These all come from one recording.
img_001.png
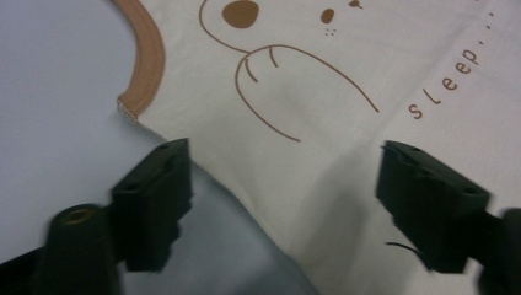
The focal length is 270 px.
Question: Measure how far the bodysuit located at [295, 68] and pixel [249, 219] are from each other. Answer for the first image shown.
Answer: The distance from the bodysuit located at [295, 68] to pixel [249, 219] is 80 millimetres.

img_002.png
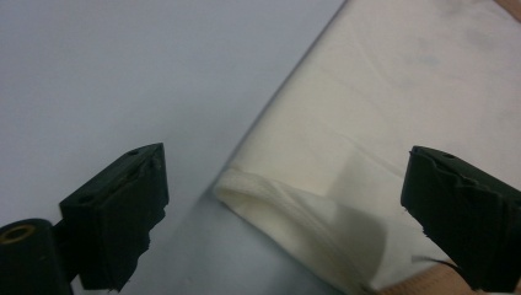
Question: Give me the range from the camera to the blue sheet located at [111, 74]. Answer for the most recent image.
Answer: The camera is separated from the blue sheet located at [111, 74] by 139 millimetres.

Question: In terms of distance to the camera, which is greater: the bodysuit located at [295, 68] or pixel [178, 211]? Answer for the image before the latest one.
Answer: From the camera's viewpoint, the farther of the bodysuit located at [295, 68] and pixel [178, 211] is the bodysuit located at [295, 68].

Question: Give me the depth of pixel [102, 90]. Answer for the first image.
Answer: The range from the camera to pixel [102, 90] is 128 millimetres.

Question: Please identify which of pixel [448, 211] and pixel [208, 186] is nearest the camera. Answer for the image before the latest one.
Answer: Comparing pixel [448, 211] and pixel [208, 186], the smaller distance from the camera belongs to pixel [448, 211].

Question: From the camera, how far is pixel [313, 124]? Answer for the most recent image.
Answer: Pixel [313, 124] is at a depth of 138 millimetres.

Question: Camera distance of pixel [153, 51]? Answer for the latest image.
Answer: The distance between the lens and pixel [153, 51] is 150 millimetres.

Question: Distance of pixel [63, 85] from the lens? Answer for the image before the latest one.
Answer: The range from the camera to pixel [63, 85] is 129 millimetres.

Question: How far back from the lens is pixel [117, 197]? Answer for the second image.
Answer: The range from the camera to pixel [117, 197] is 65 millimetres.

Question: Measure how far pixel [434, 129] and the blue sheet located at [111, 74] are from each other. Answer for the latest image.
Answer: The estimated distance from the blue sheet located at [111, 74] to pixel [434, 129] is 177 millimetres.

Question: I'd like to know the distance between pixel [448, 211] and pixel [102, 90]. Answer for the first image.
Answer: Going straight from pixel [448, 211] to pixel [102, 90] covers 145 millimetres.

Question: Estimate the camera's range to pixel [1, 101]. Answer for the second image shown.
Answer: The distance between the lens and pixel [1, 101] is 125 millimetres.

